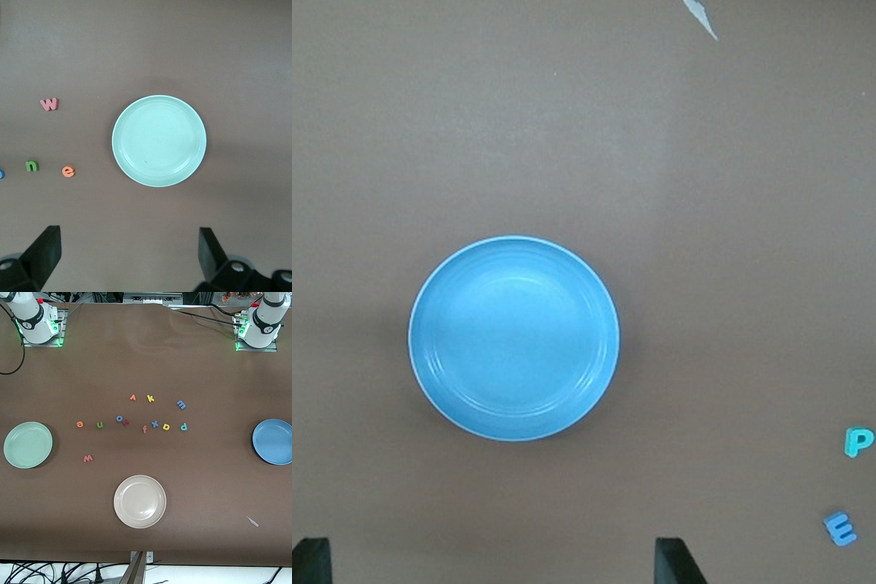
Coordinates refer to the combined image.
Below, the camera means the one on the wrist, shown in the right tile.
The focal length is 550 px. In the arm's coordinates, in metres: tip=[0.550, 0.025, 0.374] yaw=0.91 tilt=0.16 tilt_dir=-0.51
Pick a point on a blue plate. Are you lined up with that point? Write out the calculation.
Blue plate: pixel (512, 339)
Spot straight below the gripper: (508, 311)
Error right in the image ≈ 0.003 m
Error up in the image ≈ -0.028 m
Image right, in the arm's axes = (cos(yaw), sin(yaw)) = (cos(0.91), sin(0.91)) = (0.614, 0.790)
Image up, in the arm's axes = (-sin(yaw), cos(yaw)) = (-0.790, 0.614)
Move = error right · image right + error up · image up = 0.003 · (0.614, 0.790) + (-0.028) · (-0.790, 0.614) = (0.024, -0.015) m
New position = tip + move = (0.550, 0.025) + (0.024, -0.015) = (0.574, 0.010) m
Distance to move = √(0.024² + (-0.015)²) = 0.028 m
Lined up (within 0.02 m)? 0.028 ≥ 0.02, so no
